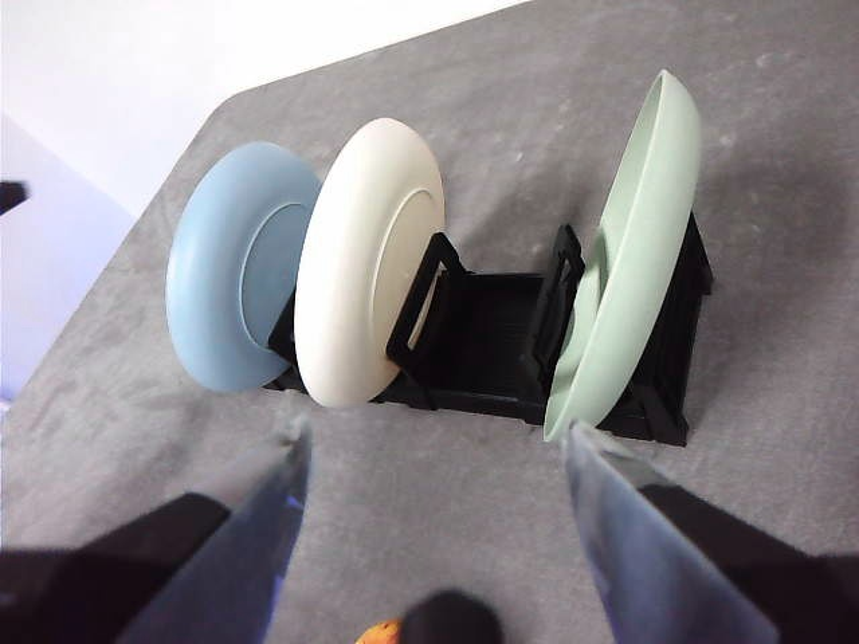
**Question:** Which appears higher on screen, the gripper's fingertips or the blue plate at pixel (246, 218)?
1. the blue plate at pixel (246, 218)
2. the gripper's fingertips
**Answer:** 1.

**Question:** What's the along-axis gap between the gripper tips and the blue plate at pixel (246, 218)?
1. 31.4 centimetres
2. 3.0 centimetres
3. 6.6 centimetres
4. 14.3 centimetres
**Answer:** 1.

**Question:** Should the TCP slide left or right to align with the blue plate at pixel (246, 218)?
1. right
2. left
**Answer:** 2.

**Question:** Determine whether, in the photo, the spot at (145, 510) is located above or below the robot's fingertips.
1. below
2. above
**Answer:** 1.

